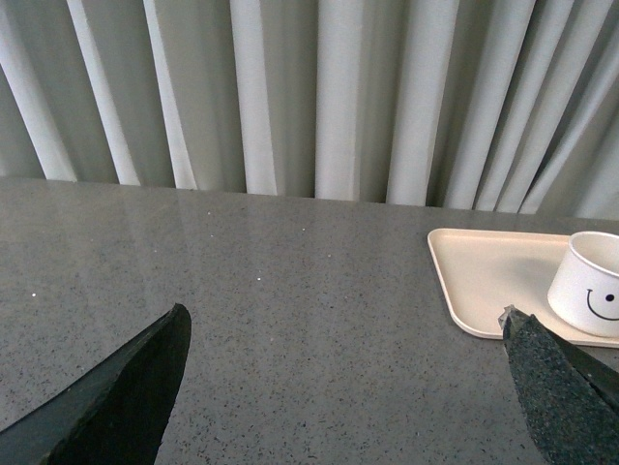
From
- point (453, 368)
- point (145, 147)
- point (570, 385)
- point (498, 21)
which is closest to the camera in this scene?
point (570, 385)

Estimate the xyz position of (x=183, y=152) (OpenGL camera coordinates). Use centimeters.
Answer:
(-22.0, 14.9, -67.3)

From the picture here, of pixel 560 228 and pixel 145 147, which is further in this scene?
pixel 145 147

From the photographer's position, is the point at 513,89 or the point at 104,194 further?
the point at 104,194

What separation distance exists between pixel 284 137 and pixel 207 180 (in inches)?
6.84

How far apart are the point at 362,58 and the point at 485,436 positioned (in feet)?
1.636

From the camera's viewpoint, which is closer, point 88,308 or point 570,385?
point 570,385

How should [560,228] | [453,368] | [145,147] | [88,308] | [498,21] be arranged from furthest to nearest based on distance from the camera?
[145,147], [560,228], [498,21], [88,308], [453,368]

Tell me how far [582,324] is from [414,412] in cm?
22.7

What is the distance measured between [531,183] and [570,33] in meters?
0.238

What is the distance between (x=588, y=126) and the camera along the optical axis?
0.589m

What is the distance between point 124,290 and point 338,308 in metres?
0.267

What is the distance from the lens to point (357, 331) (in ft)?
1.391

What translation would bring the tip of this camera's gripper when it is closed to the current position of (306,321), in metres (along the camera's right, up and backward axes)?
(-0.012, -0.072, -0.334)

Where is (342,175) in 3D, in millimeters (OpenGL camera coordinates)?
(59, 109, -679)

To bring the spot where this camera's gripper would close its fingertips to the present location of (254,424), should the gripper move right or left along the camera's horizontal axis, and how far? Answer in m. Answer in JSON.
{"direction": "left", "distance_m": 0.055}

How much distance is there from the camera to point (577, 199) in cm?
67.9

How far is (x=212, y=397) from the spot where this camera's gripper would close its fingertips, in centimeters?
29.3

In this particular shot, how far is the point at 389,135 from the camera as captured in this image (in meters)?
0.659

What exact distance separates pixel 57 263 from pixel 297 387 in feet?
1.267

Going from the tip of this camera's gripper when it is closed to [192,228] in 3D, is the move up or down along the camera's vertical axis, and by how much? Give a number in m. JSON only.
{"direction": "up", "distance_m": 0.037}

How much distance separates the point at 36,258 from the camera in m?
0.535

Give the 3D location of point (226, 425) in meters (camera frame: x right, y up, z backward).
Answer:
(-0.070, -0.159, -0.326)

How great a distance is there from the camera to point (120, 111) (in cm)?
65.0

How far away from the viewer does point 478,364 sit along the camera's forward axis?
38.7 centimetres

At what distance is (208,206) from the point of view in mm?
675

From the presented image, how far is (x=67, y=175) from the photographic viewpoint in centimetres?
74.5
